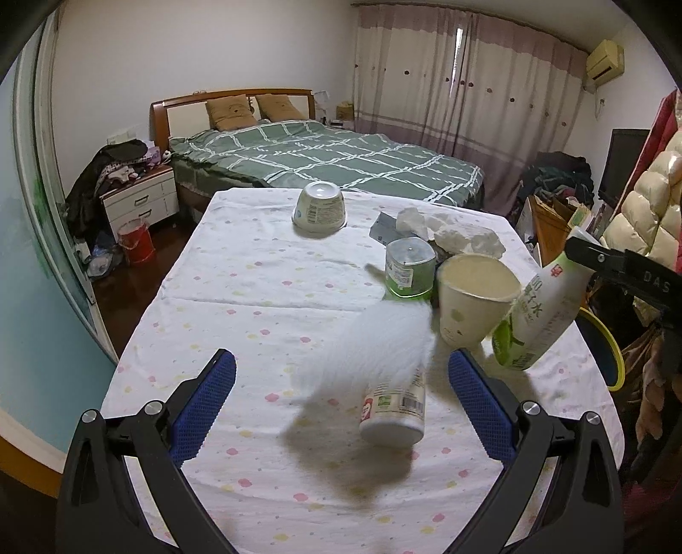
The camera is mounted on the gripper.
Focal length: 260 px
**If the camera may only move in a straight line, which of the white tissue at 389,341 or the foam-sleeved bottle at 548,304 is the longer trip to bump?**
The white tissue

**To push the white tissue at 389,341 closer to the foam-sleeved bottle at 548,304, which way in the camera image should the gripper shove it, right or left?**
Right

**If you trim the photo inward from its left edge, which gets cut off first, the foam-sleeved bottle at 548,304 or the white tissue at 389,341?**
The white tissue

